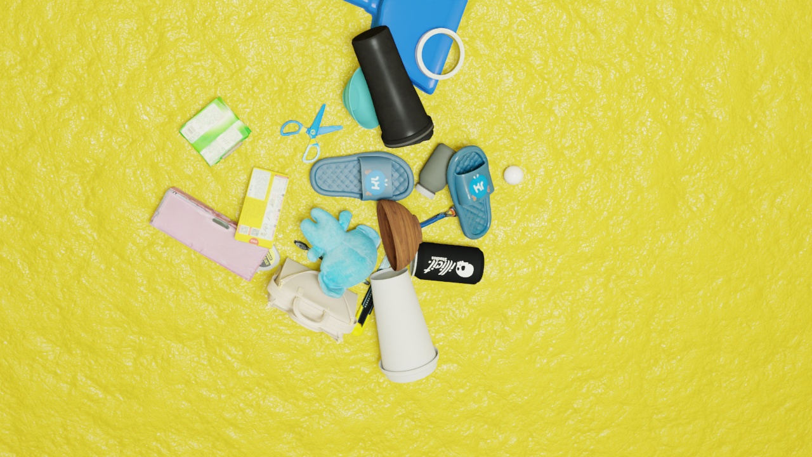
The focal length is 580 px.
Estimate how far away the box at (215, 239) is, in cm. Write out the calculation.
Edge pixels: (159, 203), (261, 262)
True size across the view ≈ 23.9 cm
Size in the image = √((261 − 159)² + (262 − 203)²) = 118 px
Distance from the camera = focal length × true size / size in the image = 580 × 23.9 / 118 = 117.5 cm
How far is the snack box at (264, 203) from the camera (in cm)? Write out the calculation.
Edge pixels: (271, 171), (252, 244)
True size across the view ≈ 15.0 cm
Size in the image = √((271 − 252)² + (244 − 171)²) = 75 px
Distance from the camera = focal length × true size / size in the image = 580 × 15.0 / 75 = 116.0 cm
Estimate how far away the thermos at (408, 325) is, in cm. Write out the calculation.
Edge pixels: (377, 271), (416, 380)
True size across the view ≈ 24.5 cm
Size in the image = √((416 − 377)² + (380 − 271)²) = 116 px
Distance from the camera = focal length × true size / size in the image = 580 × 24.5 / 116 = 122.5 cm
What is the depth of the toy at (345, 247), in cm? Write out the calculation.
Edge pixels: (341, 211), (341, 297)
True size across the view ≈ 17.4 cm
Size in the image = 297 − 211 = 86 px
Distance from the camera = focal length × true size / size in the image = 580 × 17.4 / 86 = 117.3 cm
